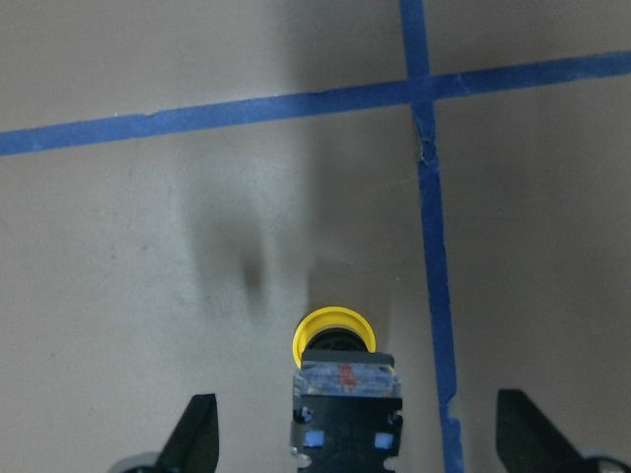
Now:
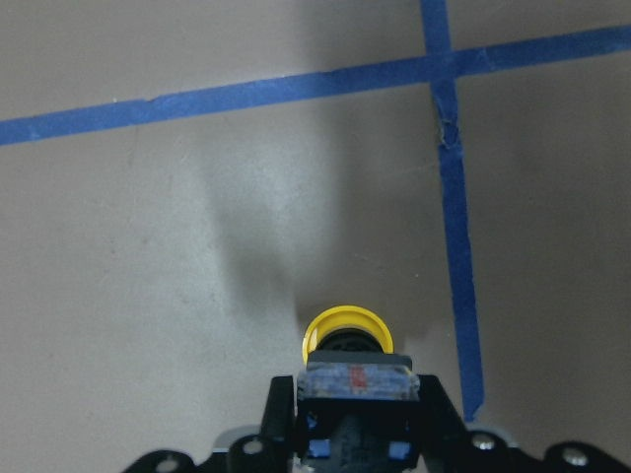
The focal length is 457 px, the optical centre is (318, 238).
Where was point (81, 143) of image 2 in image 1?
[83, 155]
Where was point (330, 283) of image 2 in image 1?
[318, 286]
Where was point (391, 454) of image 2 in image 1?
[377, 444]
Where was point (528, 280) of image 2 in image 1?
[497, 283]
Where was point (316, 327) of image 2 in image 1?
[306, 327]
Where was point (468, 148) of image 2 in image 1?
[445, 164]
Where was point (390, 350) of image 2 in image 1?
[374, 348]
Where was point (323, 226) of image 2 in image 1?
[313, 234]
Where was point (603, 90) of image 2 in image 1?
[565, 113]
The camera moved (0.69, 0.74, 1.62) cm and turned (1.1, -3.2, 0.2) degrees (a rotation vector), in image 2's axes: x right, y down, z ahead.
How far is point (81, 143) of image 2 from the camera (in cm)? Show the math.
Match in image 1: (83, 155)
Lens distortion: small
With the camera's turn undone = (83, 155) rotated by (-1.1, 3.2, -0.2) degrees = (115, 167)
Disparity in x = 115 − 81 = 34 px
Pixels from centre = 115 − 318 = -203 px
Depth = (focal length × move right − pixels from centre × move ahead) / disparity = (457 × 0.69 − (-203) × 1.62) / 34 = (315.33 − (-328.86)) / 34 = 644.19 / 34 = 18.9 cm
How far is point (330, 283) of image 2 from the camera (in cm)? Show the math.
Match in image 1: (318, 286)
Lens distortion: small
With the camera's turn undone = (318, 286) rotated by (-1.1, 3.2, -0.2) degrees = (344, 295)
Disparity in x = 344 − 330 = 14 px
Pixels from centre = 344 − 318 = 26 px
Depth = (focal length × move right − pixels from centre × move ahead) / disparity = (457 × 0.69 − 26 × 1.62) / 14 = (315.33 − 42.12) / 14 = 273.21 / 14 = 19.5 cm
